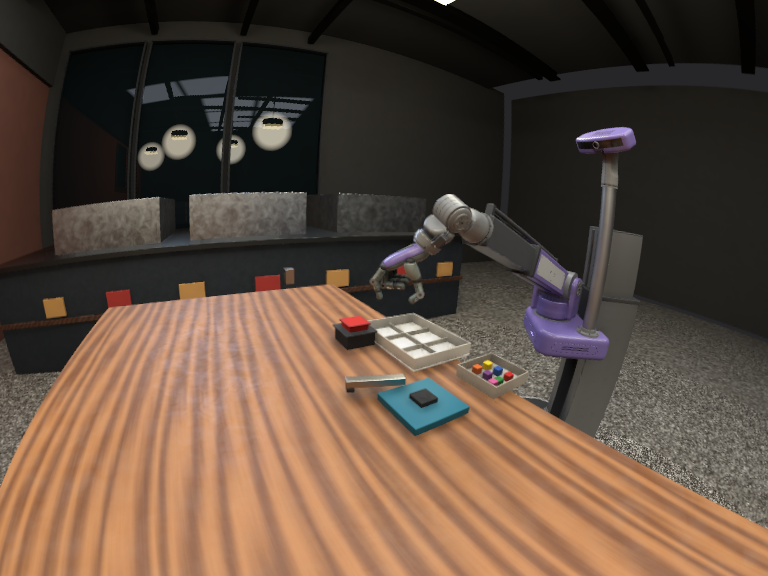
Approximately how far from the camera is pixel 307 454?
48.1cm

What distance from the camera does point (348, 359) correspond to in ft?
2.729

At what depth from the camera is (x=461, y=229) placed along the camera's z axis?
0.651 m

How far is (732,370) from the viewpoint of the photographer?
6.106 ft

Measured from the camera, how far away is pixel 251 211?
94.94 inches

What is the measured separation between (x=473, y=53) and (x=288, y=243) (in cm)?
497.8

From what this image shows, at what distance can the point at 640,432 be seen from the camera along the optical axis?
55.29 inches

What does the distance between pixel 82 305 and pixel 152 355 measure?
1803mm

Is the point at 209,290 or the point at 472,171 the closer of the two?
the point at 209,290

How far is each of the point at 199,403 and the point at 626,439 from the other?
2114 millimetres

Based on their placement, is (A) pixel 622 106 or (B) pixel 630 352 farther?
(A) pixel 622 106

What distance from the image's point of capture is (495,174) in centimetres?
680.3

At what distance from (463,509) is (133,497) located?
0.500m

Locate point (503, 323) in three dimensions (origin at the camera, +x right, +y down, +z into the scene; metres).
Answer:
(1.298, 0.386, 3.299)

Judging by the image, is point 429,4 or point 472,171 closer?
point 429,4

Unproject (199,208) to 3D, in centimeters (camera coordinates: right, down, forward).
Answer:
(-145.2, -62.6, 217.9)

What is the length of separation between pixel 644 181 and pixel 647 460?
221.11 inches

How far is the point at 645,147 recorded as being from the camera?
4.237 m

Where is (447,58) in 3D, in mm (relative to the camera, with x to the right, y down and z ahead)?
(1190, -4300, 4848)

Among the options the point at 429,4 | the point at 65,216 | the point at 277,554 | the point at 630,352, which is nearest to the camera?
the point at 277,554

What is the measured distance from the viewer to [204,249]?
2068mm

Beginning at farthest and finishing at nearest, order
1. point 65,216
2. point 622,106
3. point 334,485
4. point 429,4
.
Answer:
point 622,106 → point 429,4 → point 65,216 → point 334,485

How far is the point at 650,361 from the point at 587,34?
176.77 inches
